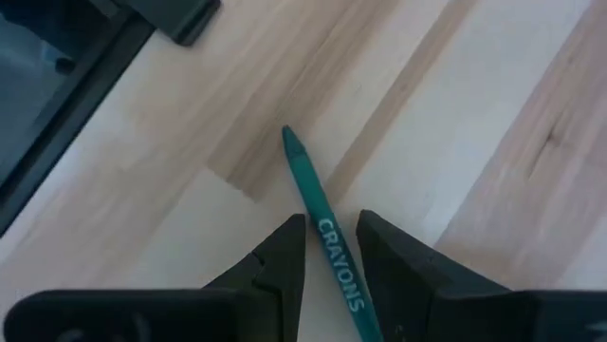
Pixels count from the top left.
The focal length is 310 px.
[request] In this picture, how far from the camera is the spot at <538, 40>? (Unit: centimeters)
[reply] About 11.3 centimeters from the camera.
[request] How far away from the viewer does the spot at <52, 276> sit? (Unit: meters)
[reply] It's roughly 0.120 meters from the lens.
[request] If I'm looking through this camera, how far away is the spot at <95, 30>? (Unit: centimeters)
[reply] Its depth is about 13.9 centimeters.
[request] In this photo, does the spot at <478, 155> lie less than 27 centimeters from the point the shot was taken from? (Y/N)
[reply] Y
